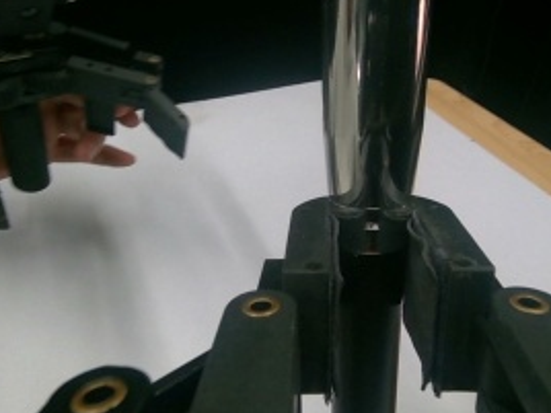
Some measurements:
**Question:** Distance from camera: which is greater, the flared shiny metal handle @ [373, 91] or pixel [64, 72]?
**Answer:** Pixel [64, 72]

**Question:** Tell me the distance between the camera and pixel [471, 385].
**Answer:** About 7.4 centimeters

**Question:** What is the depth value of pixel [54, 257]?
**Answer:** About 35.4 centimeters

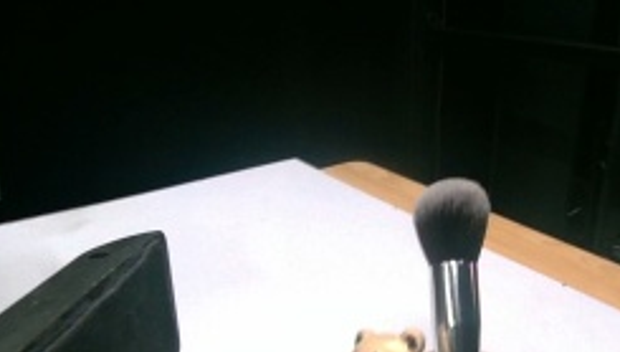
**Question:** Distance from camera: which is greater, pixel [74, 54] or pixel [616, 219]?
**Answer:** Pixel [616, 219]

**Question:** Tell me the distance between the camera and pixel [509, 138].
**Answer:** About 162.0 centimeters

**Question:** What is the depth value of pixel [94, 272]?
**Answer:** About 7.6 centimeters

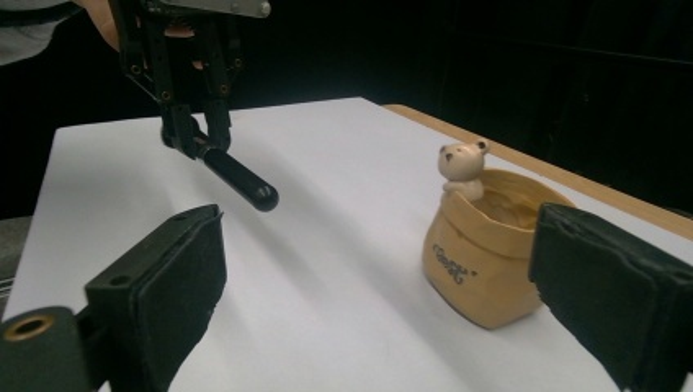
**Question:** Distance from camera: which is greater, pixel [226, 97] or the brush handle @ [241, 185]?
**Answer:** Pixel [226, 97]

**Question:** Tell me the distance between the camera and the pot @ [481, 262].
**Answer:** About 20.3 centimeters

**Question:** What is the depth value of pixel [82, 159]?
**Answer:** About 40.1 centimeters

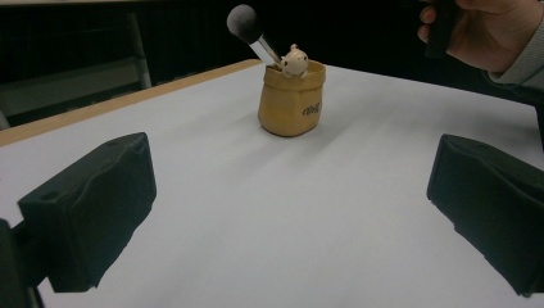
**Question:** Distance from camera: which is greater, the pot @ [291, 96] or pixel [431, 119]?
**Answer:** Pixel [431, 119]

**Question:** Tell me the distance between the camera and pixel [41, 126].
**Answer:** About 39.2 centimeters

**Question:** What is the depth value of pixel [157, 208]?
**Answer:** About 23.9 centimeters

